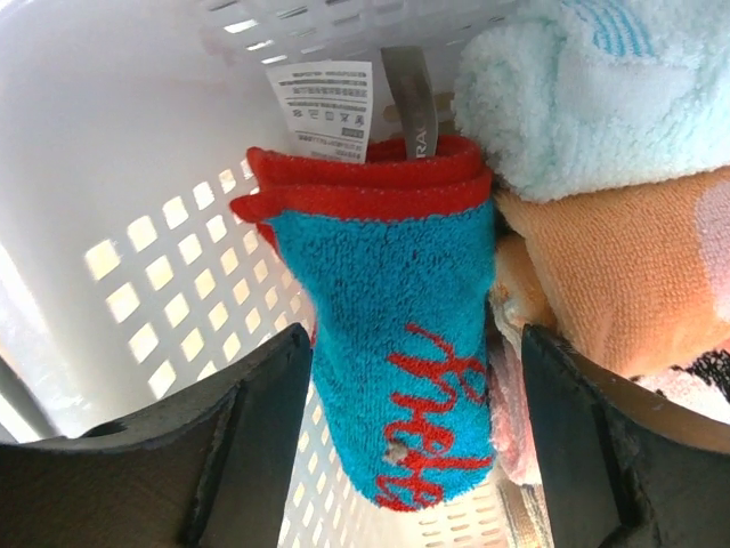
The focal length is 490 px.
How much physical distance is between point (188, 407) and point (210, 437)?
1.1 cm

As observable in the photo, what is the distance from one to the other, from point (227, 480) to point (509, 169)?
0.303ft

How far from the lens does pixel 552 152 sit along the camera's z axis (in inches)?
4.45

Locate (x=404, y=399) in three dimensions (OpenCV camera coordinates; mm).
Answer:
(12, 36, 142)

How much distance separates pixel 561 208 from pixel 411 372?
0.06m

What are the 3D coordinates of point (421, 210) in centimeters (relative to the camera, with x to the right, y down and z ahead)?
(1.4, -1.5, 11.7)

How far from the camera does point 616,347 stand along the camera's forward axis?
0.12 m

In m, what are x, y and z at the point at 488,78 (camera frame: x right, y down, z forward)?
(0.030, -0.047, 0.116)

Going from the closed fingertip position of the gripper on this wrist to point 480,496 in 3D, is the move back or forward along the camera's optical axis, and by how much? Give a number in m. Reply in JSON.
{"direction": "forward", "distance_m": 0.107}

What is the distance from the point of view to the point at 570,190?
11.8cm

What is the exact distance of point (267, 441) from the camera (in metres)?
0.11

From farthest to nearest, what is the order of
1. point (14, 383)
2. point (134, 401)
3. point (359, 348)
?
point (14, 383) → point (134, 401) → point (359, 348)

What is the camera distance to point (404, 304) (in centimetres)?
12.9

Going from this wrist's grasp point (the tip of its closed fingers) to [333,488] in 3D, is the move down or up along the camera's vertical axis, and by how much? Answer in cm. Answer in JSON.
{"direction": "down", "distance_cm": 9.2}

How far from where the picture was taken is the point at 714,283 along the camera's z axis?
115mm

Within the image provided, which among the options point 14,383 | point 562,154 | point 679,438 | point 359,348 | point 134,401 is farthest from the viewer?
point 14,383

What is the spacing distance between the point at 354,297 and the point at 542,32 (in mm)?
77

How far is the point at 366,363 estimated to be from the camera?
0.14m

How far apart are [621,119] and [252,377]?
0.318 ft

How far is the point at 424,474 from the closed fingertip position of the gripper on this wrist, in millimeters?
45

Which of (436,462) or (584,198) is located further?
(436,462)

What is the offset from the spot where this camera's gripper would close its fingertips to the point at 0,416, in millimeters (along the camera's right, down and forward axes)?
(-179, 45, 89)

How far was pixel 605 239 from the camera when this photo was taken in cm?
11.7

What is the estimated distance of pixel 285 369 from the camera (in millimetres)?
122

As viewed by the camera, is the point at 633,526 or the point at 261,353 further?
the point at 261,353

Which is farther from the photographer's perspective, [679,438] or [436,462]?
[436,462]

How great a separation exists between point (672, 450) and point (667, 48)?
0.272 ft
